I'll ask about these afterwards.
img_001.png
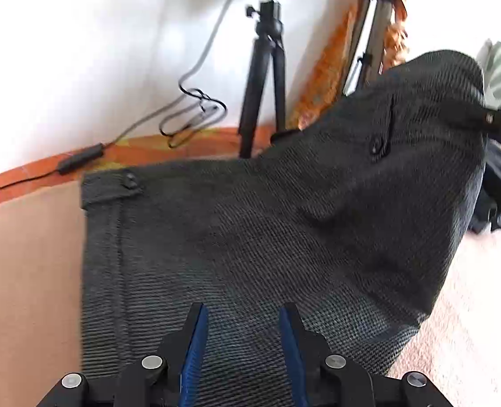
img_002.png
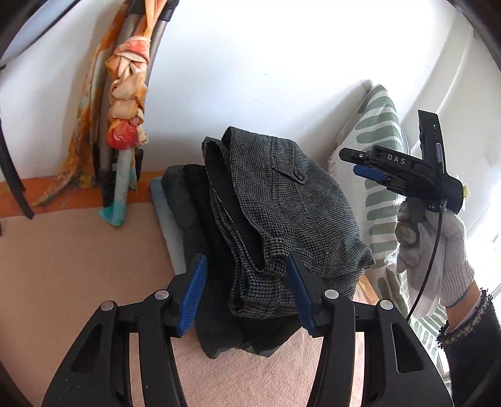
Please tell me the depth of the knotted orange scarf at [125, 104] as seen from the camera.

It's roughly 138 millimeters from the lens.

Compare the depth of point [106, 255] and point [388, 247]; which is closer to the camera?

Point [106, 255] is nearer the lens.

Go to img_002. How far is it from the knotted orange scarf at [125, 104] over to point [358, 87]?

It comes to 542 millimeters.

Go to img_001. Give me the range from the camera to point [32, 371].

The depth is 114 millimeters.

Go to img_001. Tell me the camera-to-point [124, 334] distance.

Around 136 millimeters.

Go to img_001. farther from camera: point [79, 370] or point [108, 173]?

Probably point [108, 173].

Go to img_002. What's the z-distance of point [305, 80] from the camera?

Close to 322 millimeters.

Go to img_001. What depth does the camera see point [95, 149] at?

It's about 304 millimeters away.

